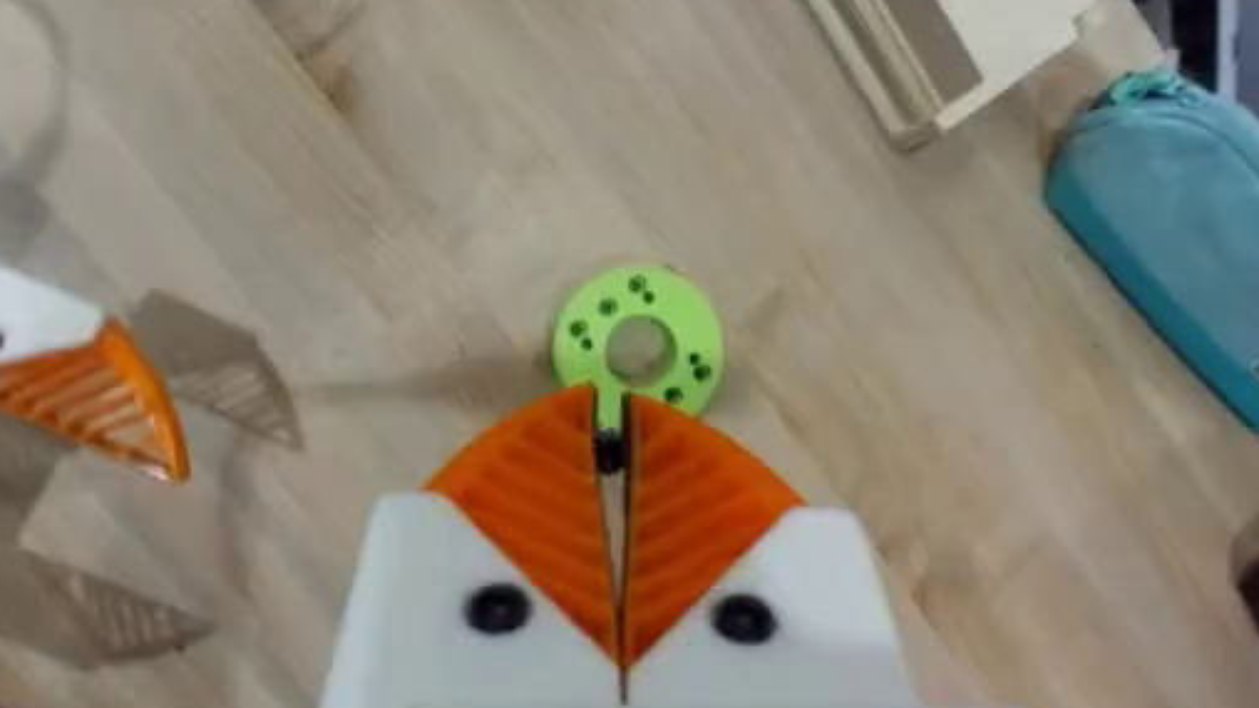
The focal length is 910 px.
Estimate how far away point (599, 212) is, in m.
0.482
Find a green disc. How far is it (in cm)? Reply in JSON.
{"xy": [641, 344], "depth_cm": 48.5}
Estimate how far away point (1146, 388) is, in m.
0.535
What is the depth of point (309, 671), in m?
0.462
